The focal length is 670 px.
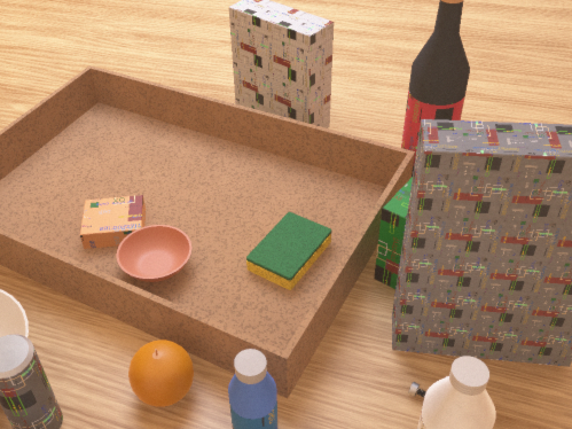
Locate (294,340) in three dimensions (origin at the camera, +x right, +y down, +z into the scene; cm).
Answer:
(0.8, 13.5, 72.5)

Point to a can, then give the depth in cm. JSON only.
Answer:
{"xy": [22, 388], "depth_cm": 64.1}

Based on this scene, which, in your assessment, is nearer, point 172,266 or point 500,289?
point 500,289

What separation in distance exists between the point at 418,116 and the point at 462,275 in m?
0.31

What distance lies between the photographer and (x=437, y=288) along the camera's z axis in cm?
72.6

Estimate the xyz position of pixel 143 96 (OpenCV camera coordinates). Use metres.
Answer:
(-0.248, -0.206, 1.147)

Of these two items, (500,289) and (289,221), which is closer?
(500,289)

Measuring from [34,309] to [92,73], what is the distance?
1.626 ft

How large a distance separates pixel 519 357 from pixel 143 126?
2.311ft

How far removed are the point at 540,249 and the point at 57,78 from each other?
977 millimetres

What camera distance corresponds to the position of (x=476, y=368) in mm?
574

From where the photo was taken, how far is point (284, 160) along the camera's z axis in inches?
42.38

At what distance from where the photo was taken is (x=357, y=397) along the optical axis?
759 millimetres

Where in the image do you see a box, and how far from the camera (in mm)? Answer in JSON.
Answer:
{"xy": [516, 235], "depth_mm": 665}

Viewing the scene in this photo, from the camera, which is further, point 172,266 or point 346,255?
point 172,266

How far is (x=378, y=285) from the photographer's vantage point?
2.896ft

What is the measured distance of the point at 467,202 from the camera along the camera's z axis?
0.64 metres

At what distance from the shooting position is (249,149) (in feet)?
3.60

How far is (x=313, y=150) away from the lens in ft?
3.43
